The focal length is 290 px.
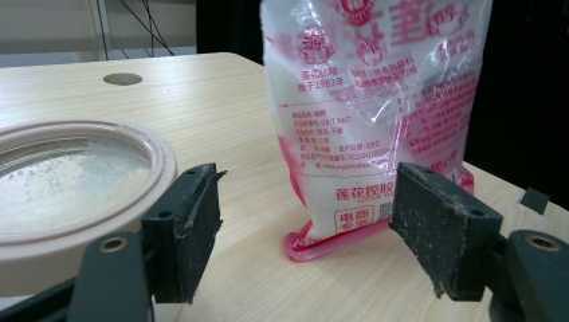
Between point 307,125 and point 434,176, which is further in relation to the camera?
point 307,125

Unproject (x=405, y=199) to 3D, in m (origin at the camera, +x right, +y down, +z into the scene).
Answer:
(0.039, 0.012, 0.094)

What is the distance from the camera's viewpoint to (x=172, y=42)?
164.7 centimetres

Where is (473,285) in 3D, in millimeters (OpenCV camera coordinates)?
(46, 30, 70)

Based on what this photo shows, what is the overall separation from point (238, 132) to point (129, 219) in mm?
249

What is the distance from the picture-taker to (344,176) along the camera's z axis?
0.17 meters

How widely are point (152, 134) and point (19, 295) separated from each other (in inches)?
2.73

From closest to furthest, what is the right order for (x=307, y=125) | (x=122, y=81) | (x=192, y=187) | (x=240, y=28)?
(x=192, y=187), (x=307, y=125), (x=122, y=81), (x=240, y=28)

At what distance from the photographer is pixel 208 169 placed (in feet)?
0.31

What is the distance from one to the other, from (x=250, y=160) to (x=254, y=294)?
0.466 feet

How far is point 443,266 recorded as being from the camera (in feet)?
0.24

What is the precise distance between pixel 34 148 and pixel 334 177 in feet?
0.47

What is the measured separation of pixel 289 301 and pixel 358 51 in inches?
5.95

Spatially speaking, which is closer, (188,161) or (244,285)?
(244,285)

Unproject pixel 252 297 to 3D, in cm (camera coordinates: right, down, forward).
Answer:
(-1.9, 8.1, 17.3)

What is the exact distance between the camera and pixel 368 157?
0.562ft

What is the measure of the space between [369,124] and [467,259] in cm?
11.1

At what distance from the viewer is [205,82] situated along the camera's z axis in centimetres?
44.5

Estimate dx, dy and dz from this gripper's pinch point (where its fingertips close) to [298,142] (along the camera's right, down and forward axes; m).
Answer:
(-0.001, -0.018, 0.059)

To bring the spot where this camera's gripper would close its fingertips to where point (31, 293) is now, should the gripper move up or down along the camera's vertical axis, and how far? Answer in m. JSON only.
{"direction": "down", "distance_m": 0.029}

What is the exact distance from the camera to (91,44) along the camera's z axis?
4.754 ft

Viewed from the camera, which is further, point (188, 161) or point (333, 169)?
point (188, 161)

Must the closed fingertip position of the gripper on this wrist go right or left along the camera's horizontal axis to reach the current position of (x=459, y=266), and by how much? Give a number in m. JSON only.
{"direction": "right", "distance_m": 0.032}

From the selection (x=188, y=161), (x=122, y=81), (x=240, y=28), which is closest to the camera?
(x=188, y=161)

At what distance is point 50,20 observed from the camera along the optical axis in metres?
1.31

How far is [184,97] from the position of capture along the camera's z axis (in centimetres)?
38.7

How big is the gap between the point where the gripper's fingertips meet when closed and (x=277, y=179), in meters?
0.16
